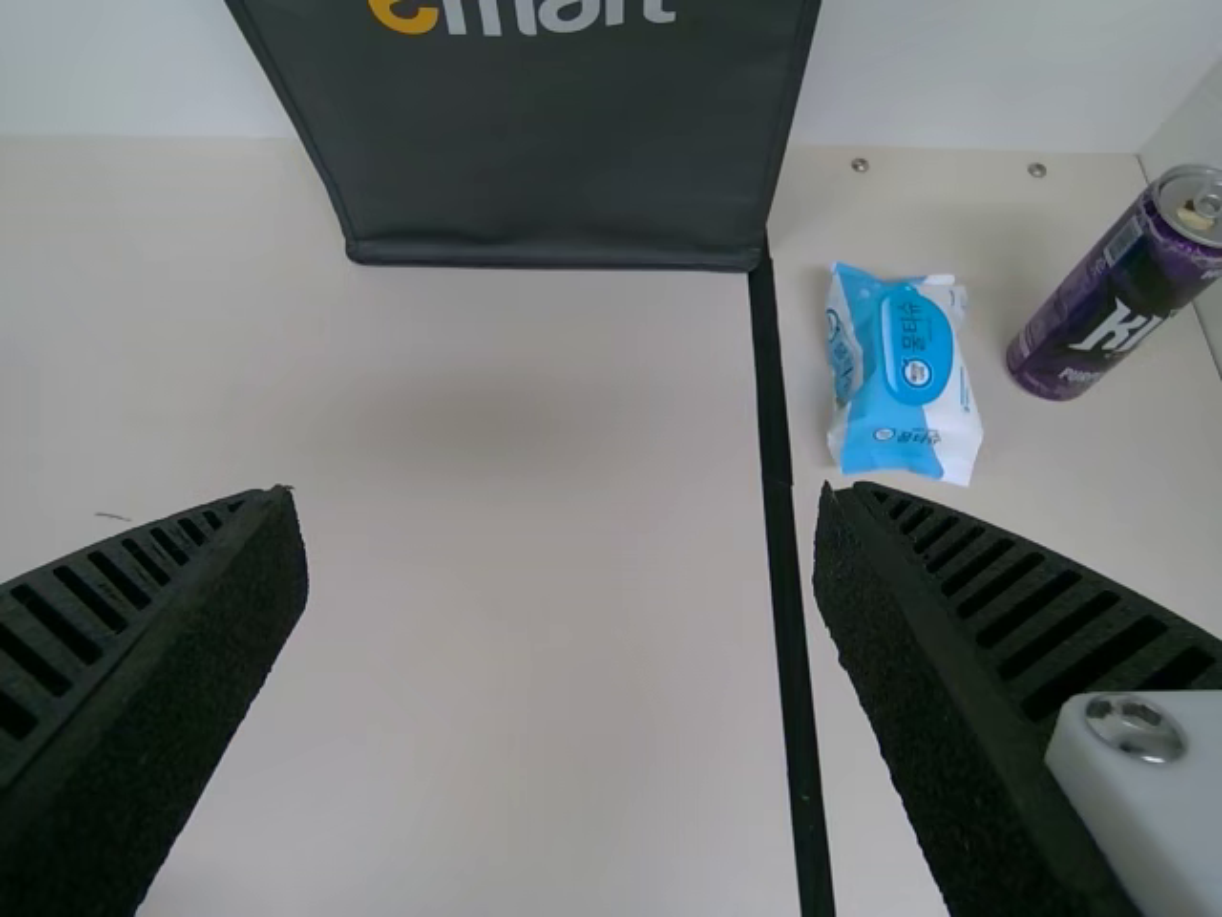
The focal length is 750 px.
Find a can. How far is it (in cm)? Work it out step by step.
Location: (1108, 295)
Edge pixels: (1090, 250), (1165, 318)
Apparent size = √((1165 - 1090)² + (318 - 250)²) = 101 px
True size ≈ 5.4 cm
Distance from the camera = focal length × true size / apparent size = 750 × 5.4 / 101 = 40.1 cm
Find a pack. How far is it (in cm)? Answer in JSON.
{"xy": [898, 392], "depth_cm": 43.5}
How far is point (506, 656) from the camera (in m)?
0.420
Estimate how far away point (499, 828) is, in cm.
38.3
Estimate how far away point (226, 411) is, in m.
0.482
